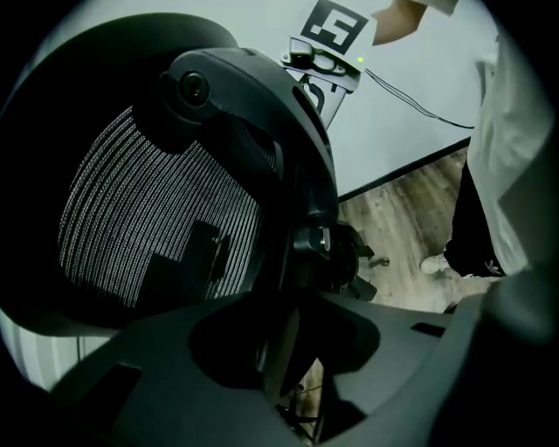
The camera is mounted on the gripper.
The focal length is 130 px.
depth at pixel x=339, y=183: 112.5 cm
